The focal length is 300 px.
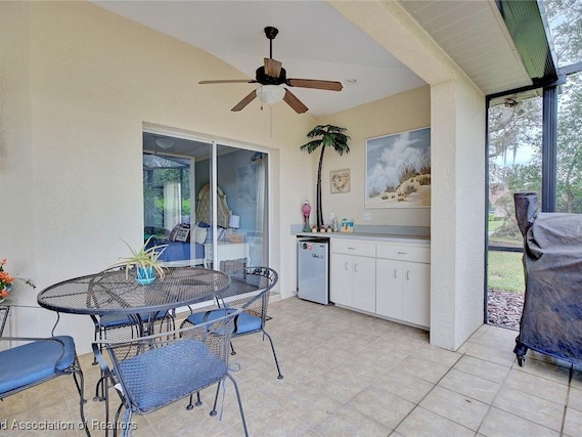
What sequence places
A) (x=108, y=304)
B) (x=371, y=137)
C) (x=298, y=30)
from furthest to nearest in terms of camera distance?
(x=371, y=137) → (x=298, y=30) → (x=108, y=304)

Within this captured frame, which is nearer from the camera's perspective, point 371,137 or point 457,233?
point 457,233

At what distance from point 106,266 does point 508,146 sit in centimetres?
407

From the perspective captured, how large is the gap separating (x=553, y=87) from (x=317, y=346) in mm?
3205

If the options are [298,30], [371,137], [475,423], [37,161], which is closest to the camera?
[475,423]

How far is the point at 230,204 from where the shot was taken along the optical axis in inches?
158

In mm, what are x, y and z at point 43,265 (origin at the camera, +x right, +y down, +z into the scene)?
(-1988, 377, 2310)

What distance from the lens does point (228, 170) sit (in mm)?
3955

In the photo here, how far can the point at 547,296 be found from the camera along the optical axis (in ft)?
7.63

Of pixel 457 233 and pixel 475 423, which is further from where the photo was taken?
pixel 457 233

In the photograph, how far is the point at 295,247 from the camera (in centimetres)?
440

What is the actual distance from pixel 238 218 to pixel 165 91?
1.81 m

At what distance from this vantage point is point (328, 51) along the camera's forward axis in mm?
3083

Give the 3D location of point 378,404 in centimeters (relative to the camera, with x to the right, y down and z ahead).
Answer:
(56, 119, 194)

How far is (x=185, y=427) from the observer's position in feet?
5.59

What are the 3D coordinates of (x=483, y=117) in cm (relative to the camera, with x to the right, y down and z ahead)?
(196, -104, 315)

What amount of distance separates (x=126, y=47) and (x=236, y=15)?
1087mm

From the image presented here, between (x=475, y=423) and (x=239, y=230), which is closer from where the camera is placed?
(x=475, y=423)

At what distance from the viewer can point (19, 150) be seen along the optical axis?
228 centimetres

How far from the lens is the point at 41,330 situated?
7.67ft

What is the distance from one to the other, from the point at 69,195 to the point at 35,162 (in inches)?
13.3

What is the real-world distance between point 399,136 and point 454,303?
6.83 ft

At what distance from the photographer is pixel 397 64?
3.25m
